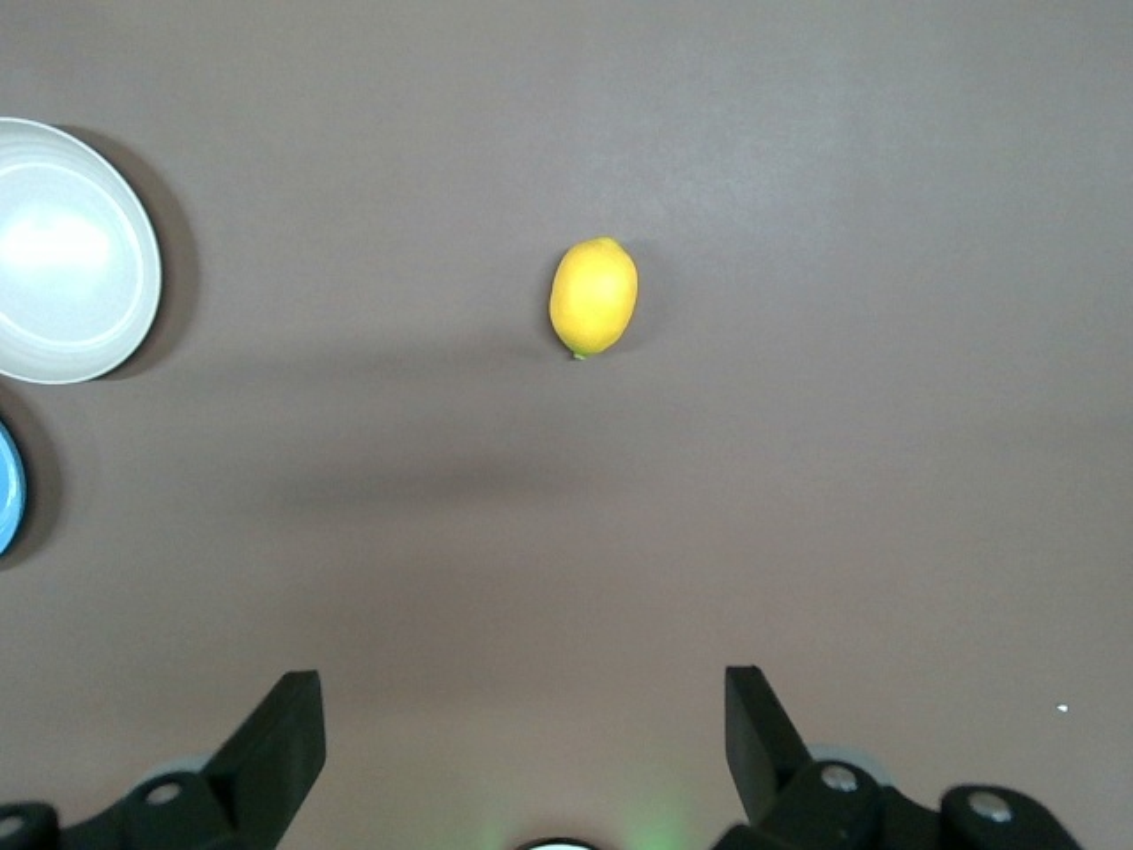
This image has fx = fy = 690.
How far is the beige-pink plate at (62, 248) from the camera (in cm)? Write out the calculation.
True span ≈ 18.5 cm
Edge pixels: (81, 142), (81, 381)
Span in pixels = 381 - 142 = 239 px
Depth = focal length × true span / span in pixels = 690 × 18.5 / 239 = 53.4 cm
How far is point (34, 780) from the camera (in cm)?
67.8
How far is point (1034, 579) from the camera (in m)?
0.598
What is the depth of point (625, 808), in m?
0.670
